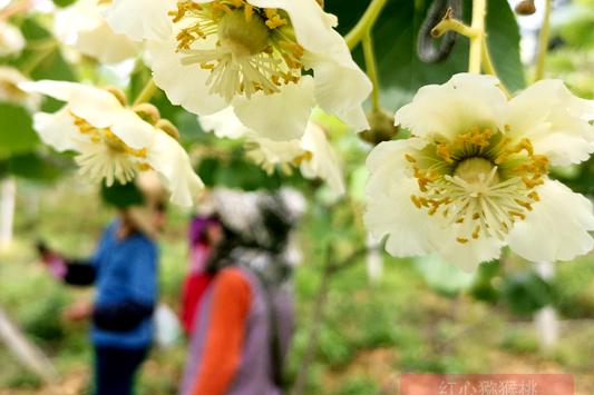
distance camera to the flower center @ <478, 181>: 22.4 centimeters
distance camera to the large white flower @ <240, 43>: 21.5 centimeters
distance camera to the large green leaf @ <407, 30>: 26.0 centimeters
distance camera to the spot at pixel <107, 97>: 24.2 centimeters
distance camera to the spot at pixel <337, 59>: 19.5 centimeters
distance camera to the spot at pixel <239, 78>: 21.5 centimeters
